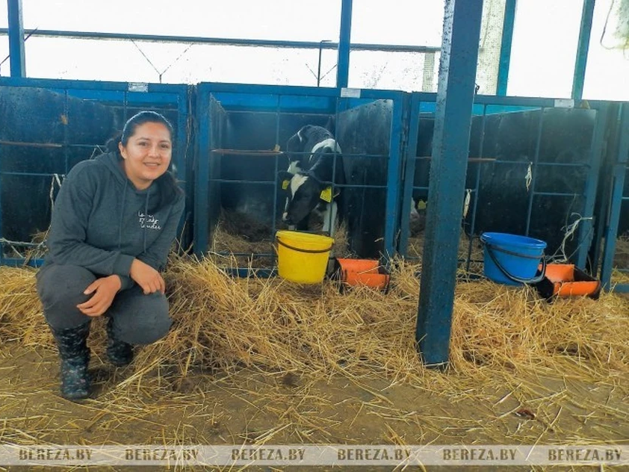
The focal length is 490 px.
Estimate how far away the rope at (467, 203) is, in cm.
454.7
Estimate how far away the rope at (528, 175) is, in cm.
380.0
